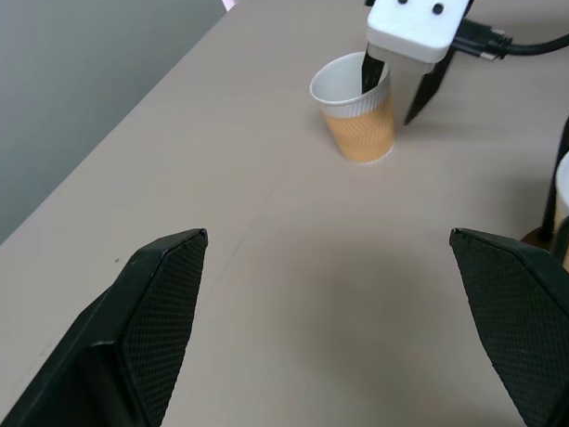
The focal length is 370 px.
Q: I'm checking: the spot at (372,122) further than 20 cm from the camera?
A: yes
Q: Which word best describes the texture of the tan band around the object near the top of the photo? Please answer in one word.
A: Ribbed
Q: So how far away from us is the tan-yellow ribbed paper cup located at (359,114) in this picture (centimeters)?
A: 32.1
Q: Give the 3D distance separating the spot at (345,87) and the tan-yellow ribbed paper cup located at (359,114). Report lengths in centimeters.
A: 5.5
Q: Tell me whether the spot at (537,294) is closer to the camera than the spot at (345,87).
A: yes
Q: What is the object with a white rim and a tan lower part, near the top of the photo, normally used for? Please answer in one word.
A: Drinking
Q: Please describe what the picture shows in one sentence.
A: The picture shows a pale tabletop with a white and tan paper cup near a white and black device with a black cable, while dark gripper fingers appear in the foreground and another cup is partly visible at the right edge.
